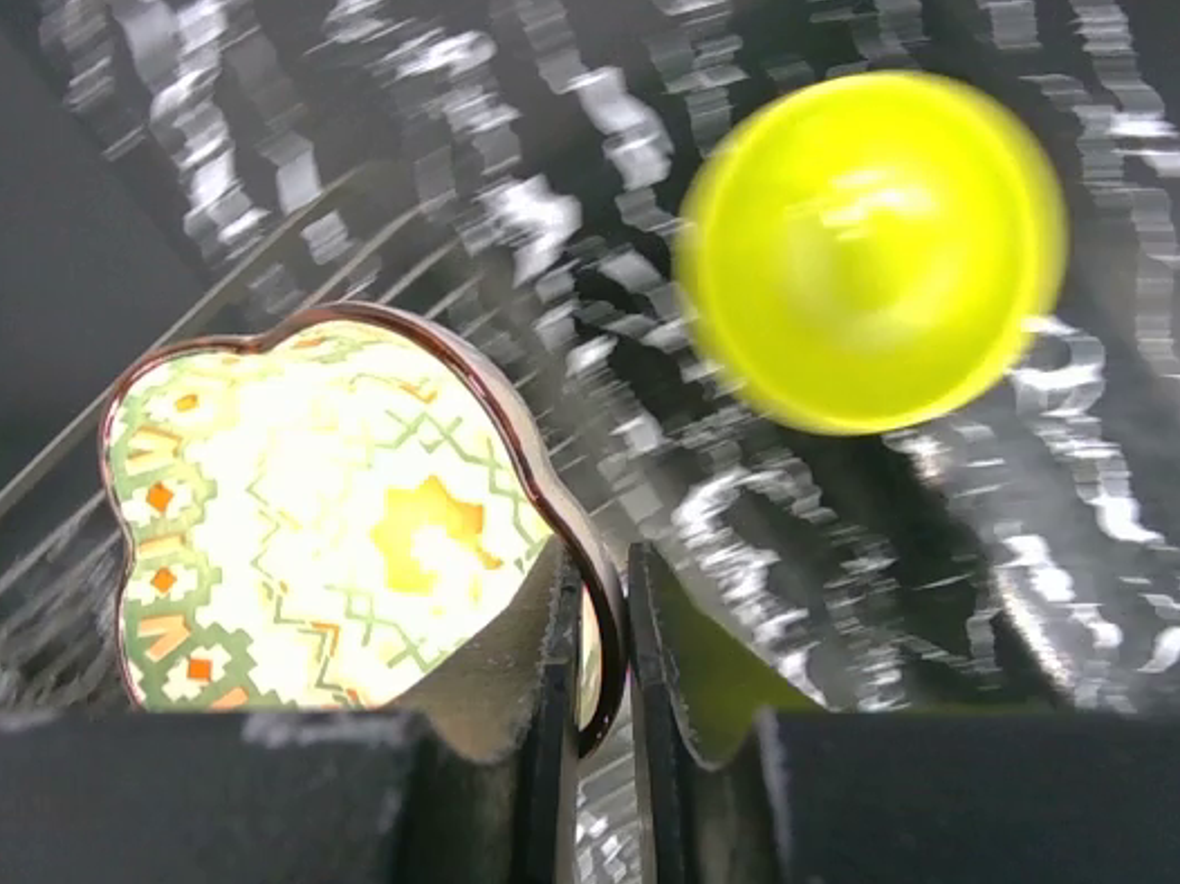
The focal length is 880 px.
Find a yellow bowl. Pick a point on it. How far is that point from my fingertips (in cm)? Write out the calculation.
Where the fingertips would meet: pixel (606, 559), depth ≈ 14.9 cm
Yellow bowl: pixel (873, 238), depth ≈ 31.6 cm
Ahead = object depth - fingertip depth = 31.6 - 14.9 = 16.7 cm
Right of the fingertips ≈ 9.4 cm
Down from the fingertips ≈ -9.4 cm
Total distance = √(ahead² + right² + down²) = √(16.7² + 9.4² + (-9.4)²) = 21.3 cm
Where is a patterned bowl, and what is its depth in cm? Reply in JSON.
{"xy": [335, 492], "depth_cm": 15.1}
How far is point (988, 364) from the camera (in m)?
0.285
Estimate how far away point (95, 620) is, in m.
0.470
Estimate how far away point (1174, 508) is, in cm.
31.2
